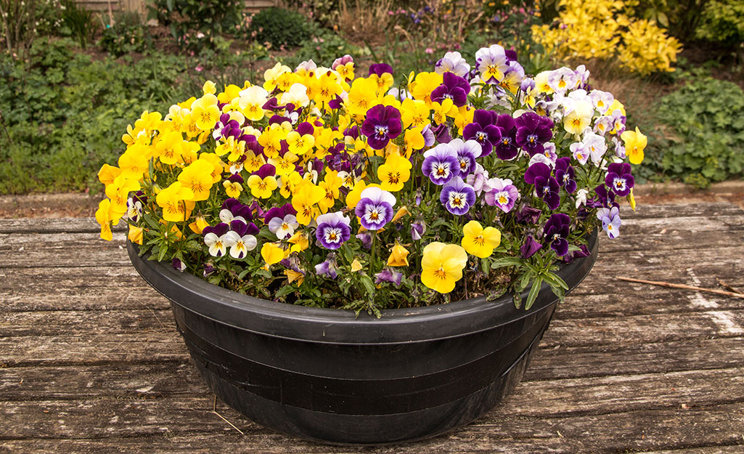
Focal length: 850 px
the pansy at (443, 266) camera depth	0.77 meters.
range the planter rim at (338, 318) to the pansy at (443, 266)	0.11 meters.
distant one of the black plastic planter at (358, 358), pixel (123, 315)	Pixel (123, 315).
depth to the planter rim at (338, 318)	0.79 meters.
